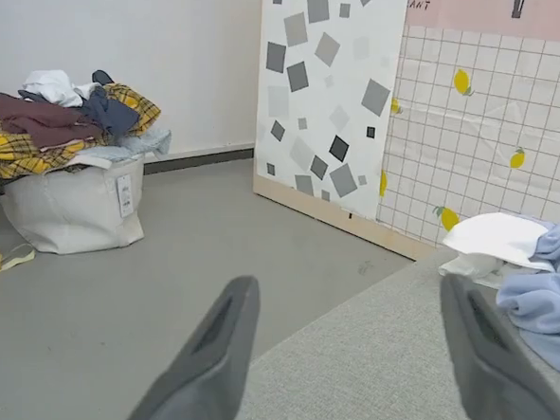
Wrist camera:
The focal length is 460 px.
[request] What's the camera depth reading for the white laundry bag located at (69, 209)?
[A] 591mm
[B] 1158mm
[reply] B
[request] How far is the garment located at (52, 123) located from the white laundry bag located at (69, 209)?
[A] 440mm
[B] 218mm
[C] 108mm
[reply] B
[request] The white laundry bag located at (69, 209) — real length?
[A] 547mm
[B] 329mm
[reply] B
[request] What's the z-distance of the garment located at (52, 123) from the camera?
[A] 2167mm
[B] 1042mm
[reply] B
